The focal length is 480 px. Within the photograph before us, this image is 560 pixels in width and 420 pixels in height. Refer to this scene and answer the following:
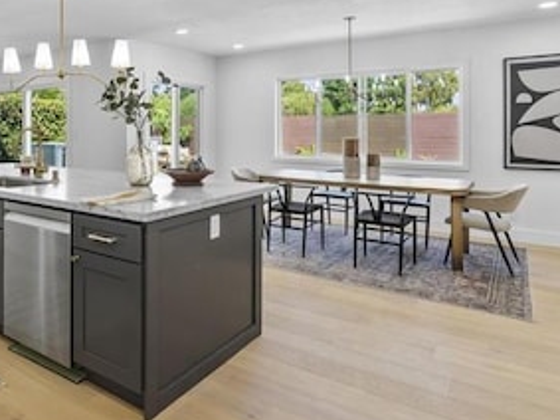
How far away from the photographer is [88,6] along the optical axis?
13.6ft

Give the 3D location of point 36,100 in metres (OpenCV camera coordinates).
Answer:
(-3.93, -1.76, 7.01)

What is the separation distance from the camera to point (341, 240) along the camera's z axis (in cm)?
569

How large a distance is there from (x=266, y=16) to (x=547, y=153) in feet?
10.9

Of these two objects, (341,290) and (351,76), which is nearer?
(341,290)

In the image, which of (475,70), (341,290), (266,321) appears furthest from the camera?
(475,70)

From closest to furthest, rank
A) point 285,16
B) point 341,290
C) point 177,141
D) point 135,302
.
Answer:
point 135,302 < point 341,290 < point 285,16 < point 177,141

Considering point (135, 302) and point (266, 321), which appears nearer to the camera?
point (135, 302)

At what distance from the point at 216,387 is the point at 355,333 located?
3.48ft

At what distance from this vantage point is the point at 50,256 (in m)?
2.36

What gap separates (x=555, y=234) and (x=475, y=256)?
3.86 feet

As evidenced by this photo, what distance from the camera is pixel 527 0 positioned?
15.7 ft

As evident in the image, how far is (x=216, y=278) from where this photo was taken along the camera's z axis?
2598mm

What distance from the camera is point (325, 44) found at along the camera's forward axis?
6536mm

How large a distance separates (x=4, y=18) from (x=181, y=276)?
12.8 feet

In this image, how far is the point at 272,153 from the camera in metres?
7.26

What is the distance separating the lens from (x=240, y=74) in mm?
7267

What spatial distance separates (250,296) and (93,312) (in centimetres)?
98

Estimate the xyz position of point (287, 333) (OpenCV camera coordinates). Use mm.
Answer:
(1, 728, 3172)

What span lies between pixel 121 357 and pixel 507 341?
7.52 ft

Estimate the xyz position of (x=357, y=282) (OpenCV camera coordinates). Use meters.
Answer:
(0.56, 0.54, 4.25)

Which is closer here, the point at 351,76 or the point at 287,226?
the point at 287,226

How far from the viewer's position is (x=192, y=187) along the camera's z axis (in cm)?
286
